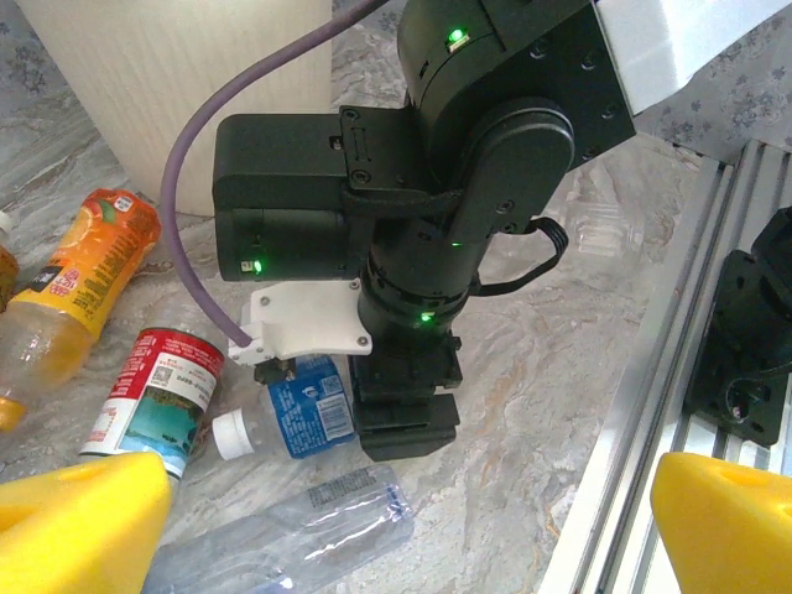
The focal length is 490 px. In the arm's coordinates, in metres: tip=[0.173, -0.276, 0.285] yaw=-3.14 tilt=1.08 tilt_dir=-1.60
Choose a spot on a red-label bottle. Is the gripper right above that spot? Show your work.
Red-label bottle: at (161, 397)
Spot straight below the gripper: below the picture
Error right in the picture ≈ -0.151 m
Error up in the picture ≈ 0.106 m
Picture right, in the arm's axes = (cos(yaw), sin(yaw)) = (cos(-3.14), sin(-3.14)) = (-1.000, -0.002)
Picture up, in the arm's axes = (-sin(yaw), cos(yaw)) = (0.002, -1.000)
Move = error right * picture right + error up * picture up = -0.151 * (-1.000, -0.002) + 0.106 * (0.002, -1.000) = (0.151, -0.106) m
New position = tip + move = (0.173, -0.276) + (0.151, -0.106) = (0.324, -0.382) m
Length of the move = sqrt(0.151^2 + (-0.106)^2) = 0.184 m
Lined up (within 0.02 m)? 0.184 >= 0.02, so no
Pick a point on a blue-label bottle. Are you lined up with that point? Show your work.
Blue-label bottle: at (311, 415)
Spot straight below the gripper: below the picture
Error right in the picture ≈ -0.051 m
Error up in the picture ≈ 0.095 m
Picture right, in the arm's axes = (cos(yaw), sin(yaw)) = (cos(-3.14), sin(-3.14)) = (-1.000, -0.002)
Picture up, in the arm's axes = (-sin(yaw), cos(yaw)) = (0.002, -1.000)
Move = error right * picture right + error up * picture up = -0.051 * (-1.000, -0.002) + 0.095 * (0.002, -1.000) = (0.051, -0.095) m
New position = tip + move = (0.173, -0.276) + (0.051, -0.095) = (0.224, -0.371) m
Length of the move = sqrt(0.051^2 + (-0.095)^2) = 0.108 m
Lined up (within 0.02 m)? 0.108 >= 0.02, so no
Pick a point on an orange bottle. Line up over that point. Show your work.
Orange bottle: at (92, 267)
Spot straight below the gripper: below the picture
Error right in the picture ≈ -0.235 m
Error up in the picture ≈ 0.211 m
Picture right, in the arm's axes = (cos(yaw), sin(yaw)) = (cos(-3.14), sin(-3.14)) = (-1.000, -0.002)
Picture up, in the arm's axes = (-sin(yaw), cos(yaw)) = (0.002, -1.000)
Move = error right * picture right + error up * picture up = -0.235 * (-1.000, -0.002) + 0.211 * (0.002, -1.000) = (0.235, -0.211) m
New position = tip + move = (0.173, -0.276) + (0.235, -0.211) = (0.408, -0.487) m
Length of the move = sqrt(0.235^2 + (-0.211)^2) = 0.316 m
Lined up before the move (within 0.02 m)? 0.316 >= 0.02, so no
